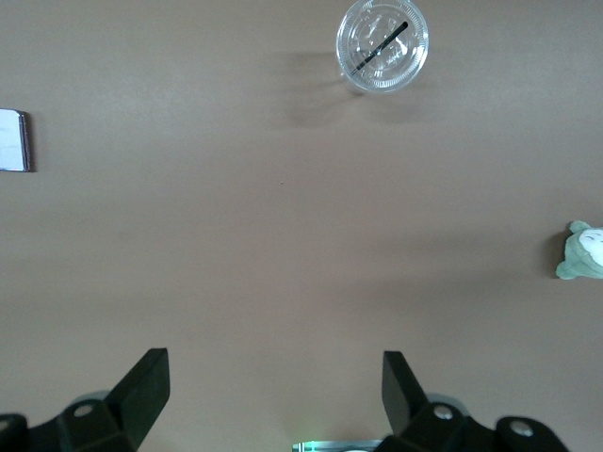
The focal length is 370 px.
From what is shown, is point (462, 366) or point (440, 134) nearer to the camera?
point (440, 134)

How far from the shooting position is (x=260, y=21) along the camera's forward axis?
505 mm

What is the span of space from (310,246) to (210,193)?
174 mm

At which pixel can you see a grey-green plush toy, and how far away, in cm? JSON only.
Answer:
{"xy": [584, 253], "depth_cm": 53.0}

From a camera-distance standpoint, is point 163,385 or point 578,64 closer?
point 163,385

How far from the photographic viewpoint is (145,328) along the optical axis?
0.600 m

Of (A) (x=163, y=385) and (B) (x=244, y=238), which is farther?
(B) (x=244, y=238)

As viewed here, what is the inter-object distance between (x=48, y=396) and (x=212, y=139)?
0.529 m

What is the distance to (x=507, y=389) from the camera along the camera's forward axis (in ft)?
2.082

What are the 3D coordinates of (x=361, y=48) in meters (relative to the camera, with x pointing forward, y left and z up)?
(0.389, -0.062, 0.192)

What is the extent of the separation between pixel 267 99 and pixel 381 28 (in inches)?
7.82

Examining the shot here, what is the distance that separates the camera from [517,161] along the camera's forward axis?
1.810 feet

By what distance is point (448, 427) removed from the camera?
0.320 feet

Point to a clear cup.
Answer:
(381,42)

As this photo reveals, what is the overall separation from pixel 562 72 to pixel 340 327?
509 mm

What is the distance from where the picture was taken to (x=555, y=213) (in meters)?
0.569

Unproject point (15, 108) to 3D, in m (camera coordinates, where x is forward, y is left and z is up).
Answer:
(0.525, 0.419, 0.173)

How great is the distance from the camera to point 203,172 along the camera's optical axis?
54.8cm

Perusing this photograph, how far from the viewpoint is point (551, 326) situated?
611 mm
